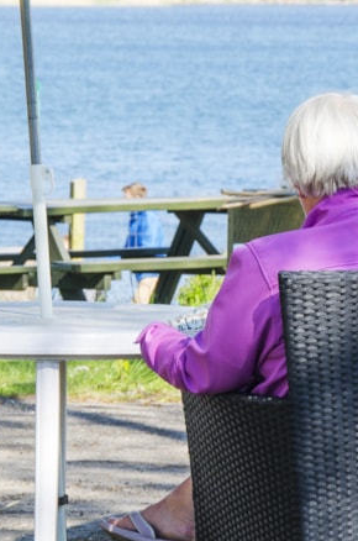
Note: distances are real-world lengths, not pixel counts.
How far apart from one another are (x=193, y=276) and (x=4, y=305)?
57.5ft

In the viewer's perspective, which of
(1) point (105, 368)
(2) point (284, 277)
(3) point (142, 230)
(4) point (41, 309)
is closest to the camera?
(2) point (284, 277)

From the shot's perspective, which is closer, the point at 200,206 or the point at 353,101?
the point at 353,101

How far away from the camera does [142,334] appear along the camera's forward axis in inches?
316

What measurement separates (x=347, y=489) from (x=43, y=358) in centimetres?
111

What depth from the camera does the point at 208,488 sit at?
7.97 meters

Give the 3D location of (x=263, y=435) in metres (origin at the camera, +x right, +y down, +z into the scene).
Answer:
(0.18, 0.35, 7.51)

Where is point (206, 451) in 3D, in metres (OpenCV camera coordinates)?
(0.06, 0.40, 7.93)

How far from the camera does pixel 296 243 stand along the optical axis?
771 centimetres

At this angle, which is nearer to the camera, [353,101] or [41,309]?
[353,101]

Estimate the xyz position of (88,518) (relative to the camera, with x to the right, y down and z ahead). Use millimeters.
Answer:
(-349, 952, 13651)

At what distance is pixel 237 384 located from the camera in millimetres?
7705

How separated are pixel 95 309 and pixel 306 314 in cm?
262

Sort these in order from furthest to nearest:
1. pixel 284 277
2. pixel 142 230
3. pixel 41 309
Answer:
pixel 142 230 > pixel 41 309 > pixel 284 277

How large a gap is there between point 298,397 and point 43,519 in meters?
1.24

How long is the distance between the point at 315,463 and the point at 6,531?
5845mm

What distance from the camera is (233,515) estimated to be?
7.80 meters

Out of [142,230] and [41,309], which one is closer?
[41,309]

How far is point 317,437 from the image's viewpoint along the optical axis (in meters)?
7.41

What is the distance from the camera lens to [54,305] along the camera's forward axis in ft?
32.6

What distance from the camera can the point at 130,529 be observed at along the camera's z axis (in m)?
8.86

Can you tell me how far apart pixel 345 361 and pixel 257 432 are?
1.00ft

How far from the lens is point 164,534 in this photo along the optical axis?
8.86 meters
